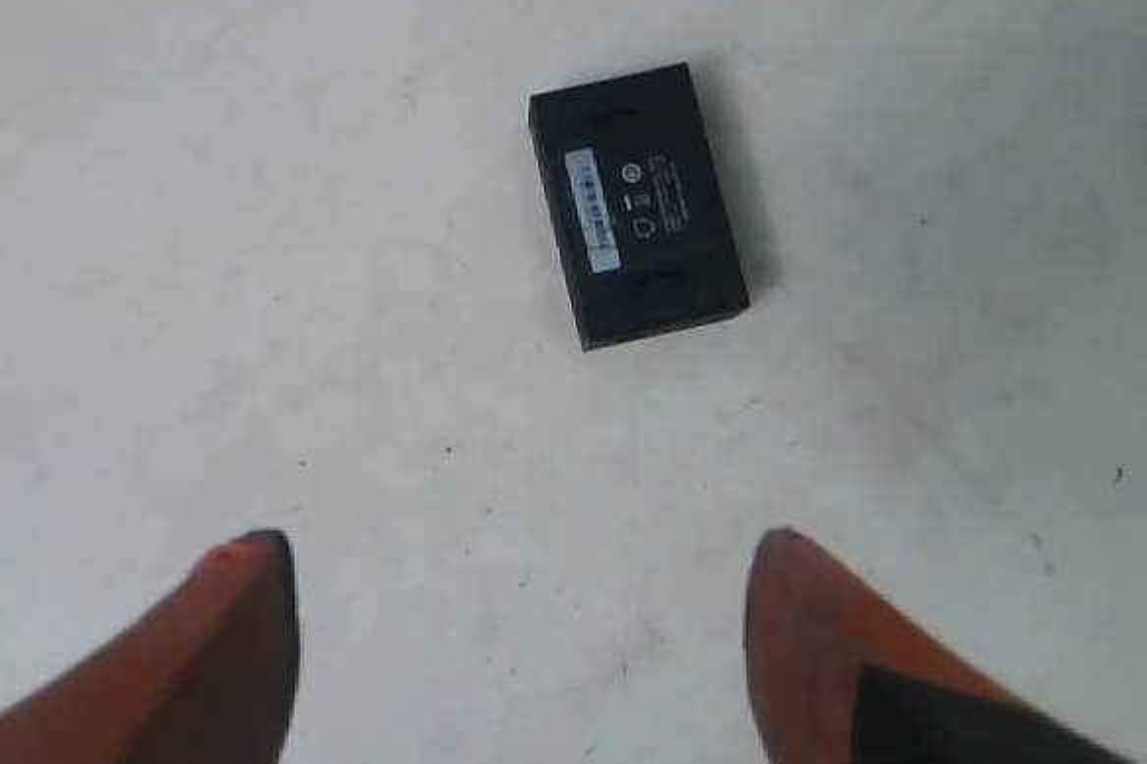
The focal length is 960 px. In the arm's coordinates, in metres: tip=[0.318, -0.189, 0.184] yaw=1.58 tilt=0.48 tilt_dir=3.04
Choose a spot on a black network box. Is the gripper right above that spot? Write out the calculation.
Black network box: at (639, 213)
Spot straight below the gripper: (486, 508)
Gap right in the image ≈ 0.047 m
Gap up in the image ≈ 0.093 m
Image right, in the arm's axes = (cos(yaw), sin(yaw)) = (cos(1.58), sin(1.58)) = (-0.009, 1.000)
Image up, in the arm's axes = (-sin(yaw), cos(yaw)) = (-1.000, -0.009)
Move = gap right · image right + gap up · image up = 0.047 · (-0.009, 1.000) + 0.093 · (-1.000, -0.009) = (-0.093, 0.046) m
New position = tip + move = (0.318, -0.189) + (-0.093, 0.046) = (0.225, -0.143) m
Length of the move = √((-0.093)² + 0.046²) = 0.104 m
Lined up (within 0.02 m)? 0.104 ≥ 0.02, so no
